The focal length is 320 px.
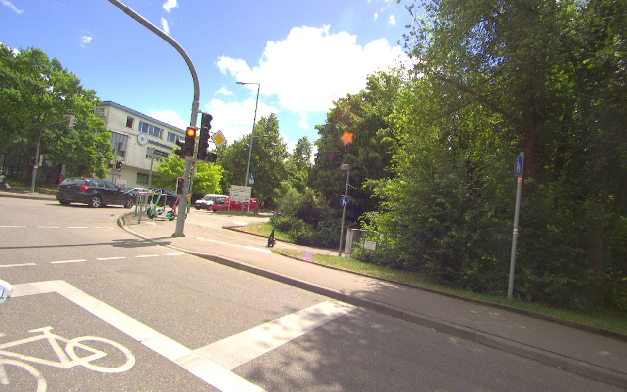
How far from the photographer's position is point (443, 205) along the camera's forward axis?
8585 millimetres

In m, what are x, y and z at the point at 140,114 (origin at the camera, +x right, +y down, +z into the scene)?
(-22.27, -11.02, 41.08)

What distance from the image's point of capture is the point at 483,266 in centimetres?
830

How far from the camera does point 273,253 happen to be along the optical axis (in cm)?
958

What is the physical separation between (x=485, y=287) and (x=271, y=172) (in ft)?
67.6

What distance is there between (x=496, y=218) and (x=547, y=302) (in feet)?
6.82

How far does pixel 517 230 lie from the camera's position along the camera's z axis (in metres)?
6.38

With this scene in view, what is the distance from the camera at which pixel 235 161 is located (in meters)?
26.2

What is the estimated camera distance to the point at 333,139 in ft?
78.8

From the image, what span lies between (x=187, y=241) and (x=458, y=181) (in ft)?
24.1

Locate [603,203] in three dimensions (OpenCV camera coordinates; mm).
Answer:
(6995, -28, 7815)

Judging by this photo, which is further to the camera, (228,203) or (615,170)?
(228,203)

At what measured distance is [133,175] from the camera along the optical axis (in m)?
42.4

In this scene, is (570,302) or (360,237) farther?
(360,237)

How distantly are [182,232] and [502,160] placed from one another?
29.2ft

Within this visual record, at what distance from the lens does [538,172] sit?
30.0 feet

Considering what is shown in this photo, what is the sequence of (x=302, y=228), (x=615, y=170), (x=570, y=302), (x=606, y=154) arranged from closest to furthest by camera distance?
(x=606, y=154) < (x=570, y=302) < (x=615, y=170) < (x=302, y=228)

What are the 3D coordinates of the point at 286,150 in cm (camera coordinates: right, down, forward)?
(-239, -433, 2687)

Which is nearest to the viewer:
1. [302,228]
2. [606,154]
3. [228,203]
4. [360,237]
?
[606,154]

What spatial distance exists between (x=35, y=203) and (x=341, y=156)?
1802 centimetres

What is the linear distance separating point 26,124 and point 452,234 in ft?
112

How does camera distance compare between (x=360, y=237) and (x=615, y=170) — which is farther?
(x=360, y=237)

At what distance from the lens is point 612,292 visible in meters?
8.27
